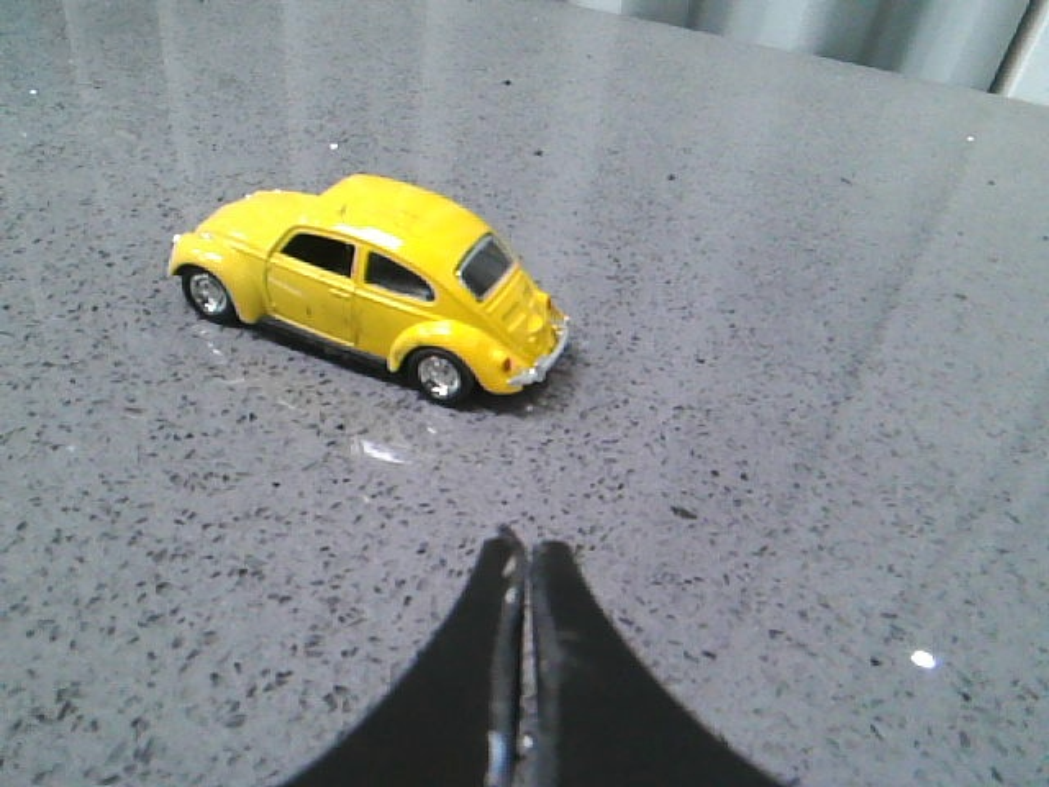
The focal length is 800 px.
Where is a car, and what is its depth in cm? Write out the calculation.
Pixel: (372, 266)
Edges: (212, 216), (565, 343)
Size in the image = sqrt((565 - 212)^2 + (343 - 216)^2) = 375 px
Real size: about 10.3 cm
Depth = focal length * real size / size in the image = 800 * 10.3 / 375 = 22.0 cm
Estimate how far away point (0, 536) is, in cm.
15.8
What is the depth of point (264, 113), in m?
0.343
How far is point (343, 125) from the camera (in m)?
0.346
